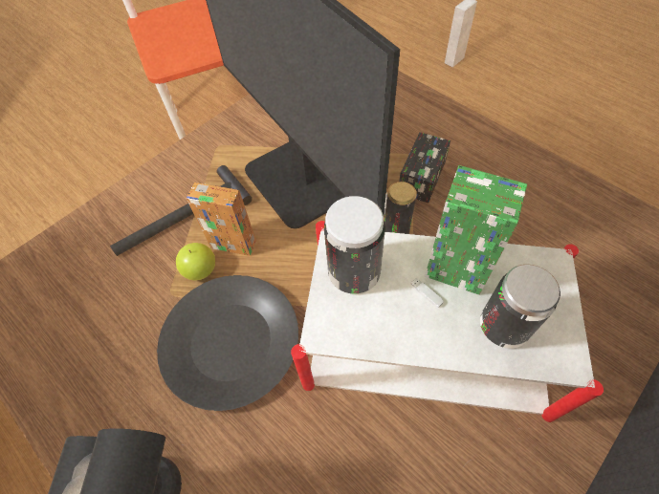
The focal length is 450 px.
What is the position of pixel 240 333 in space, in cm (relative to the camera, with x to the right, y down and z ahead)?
(-16.0, 15.7, 82.8)

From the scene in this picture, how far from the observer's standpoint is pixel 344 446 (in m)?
0.725

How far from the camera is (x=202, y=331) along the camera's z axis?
0.834 m

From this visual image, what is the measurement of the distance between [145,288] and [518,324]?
678mm

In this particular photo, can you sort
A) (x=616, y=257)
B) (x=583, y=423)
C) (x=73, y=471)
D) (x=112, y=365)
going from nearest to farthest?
(x=73, y=471)
(x=583, y=423)
(x=112, y=365)
(x=616, y=257)

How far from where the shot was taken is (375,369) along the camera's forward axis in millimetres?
779

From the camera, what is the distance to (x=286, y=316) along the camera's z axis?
0.827 metres

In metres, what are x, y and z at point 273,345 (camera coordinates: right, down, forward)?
(-0.100, 0.174, 0.811)

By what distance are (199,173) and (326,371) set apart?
54.5 centimetres

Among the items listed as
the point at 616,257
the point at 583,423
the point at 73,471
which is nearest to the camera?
the point at 73,471

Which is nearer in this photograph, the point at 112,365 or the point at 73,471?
the point at 73,471

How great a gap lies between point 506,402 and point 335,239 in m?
0.422

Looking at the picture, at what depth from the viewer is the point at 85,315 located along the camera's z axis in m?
0.865

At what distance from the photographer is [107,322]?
856 millimetres

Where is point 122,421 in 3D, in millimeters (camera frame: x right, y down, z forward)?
(-339, 287, 761)

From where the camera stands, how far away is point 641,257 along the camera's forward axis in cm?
87.8

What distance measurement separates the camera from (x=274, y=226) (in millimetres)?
953

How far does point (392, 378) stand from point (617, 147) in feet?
5.502

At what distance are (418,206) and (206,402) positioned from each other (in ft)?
1.837

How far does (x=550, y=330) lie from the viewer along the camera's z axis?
634mm

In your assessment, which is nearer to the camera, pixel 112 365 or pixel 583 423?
pixel 583 423

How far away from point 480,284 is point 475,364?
11.1cm
